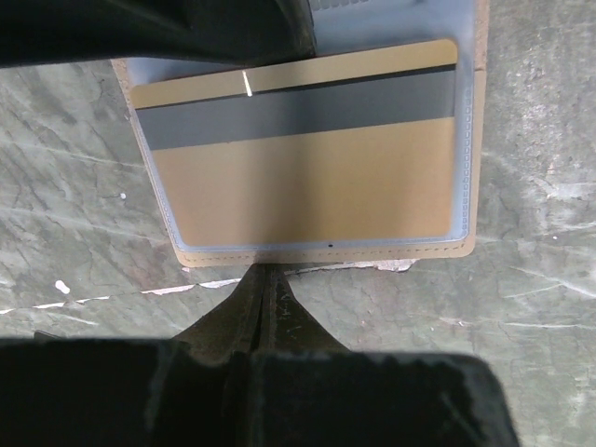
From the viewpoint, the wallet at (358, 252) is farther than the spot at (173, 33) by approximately 56 millimeters.
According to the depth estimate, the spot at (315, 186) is 121 millimeters from the camera.
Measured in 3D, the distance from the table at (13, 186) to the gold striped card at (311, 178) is 116 millimeters.
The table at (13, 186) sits 148 millimeters from the camera.
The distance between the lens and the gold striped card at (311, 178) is 120 millimeters.
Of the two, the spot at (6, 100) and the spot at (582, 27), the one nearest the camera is the spot at (582, 27).
